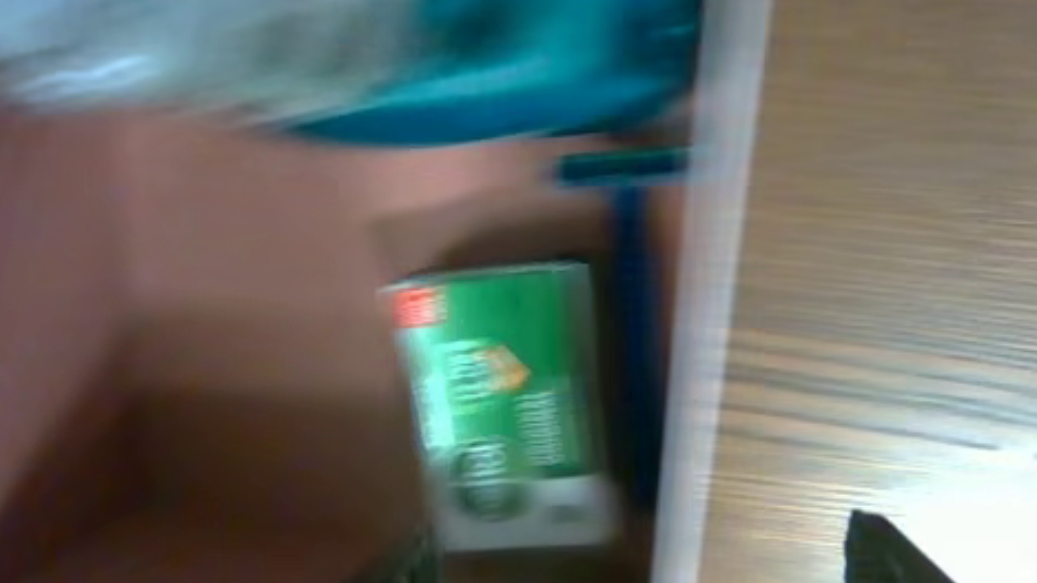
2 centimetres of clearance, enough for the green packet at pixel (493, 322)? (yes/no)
no

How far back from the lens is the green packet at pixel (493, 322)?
20.4 centimetres

